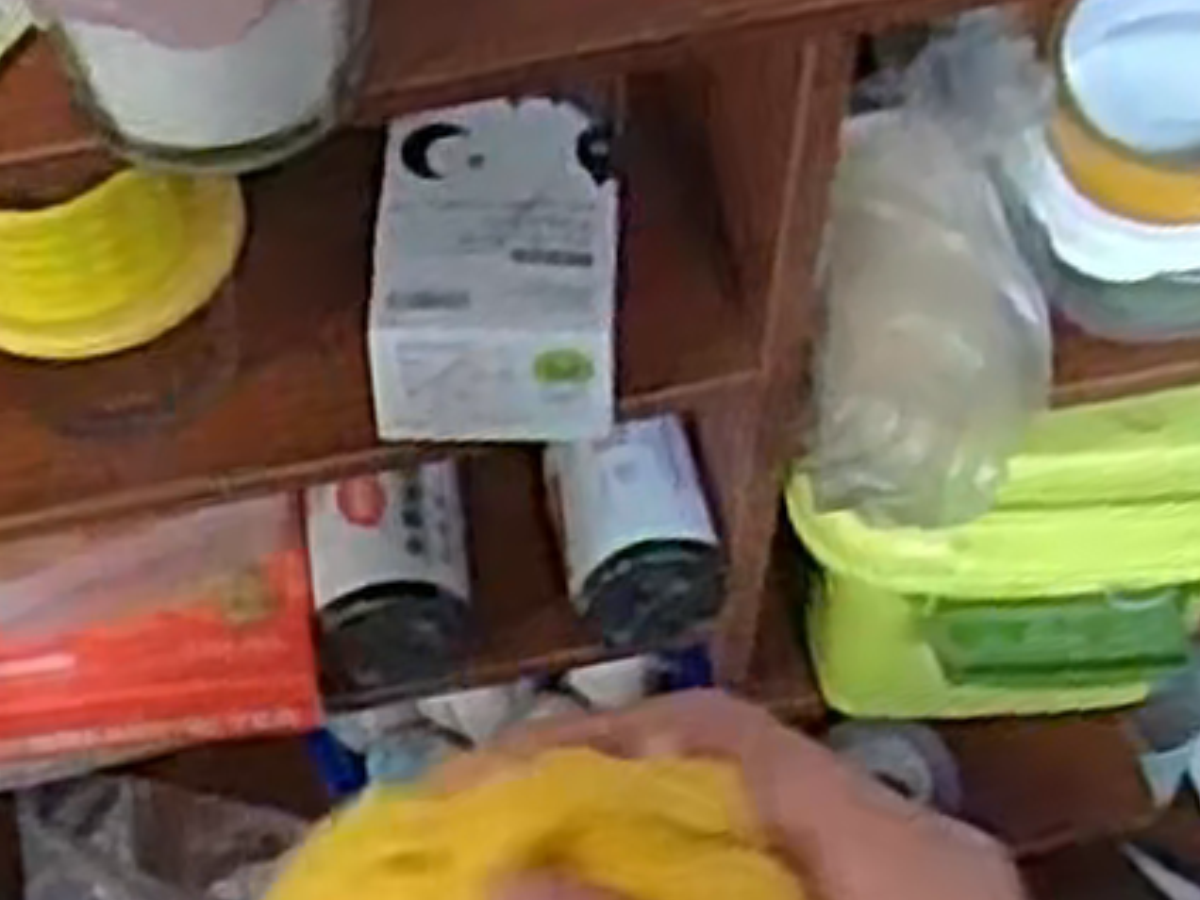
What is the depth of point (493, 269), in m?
0.657
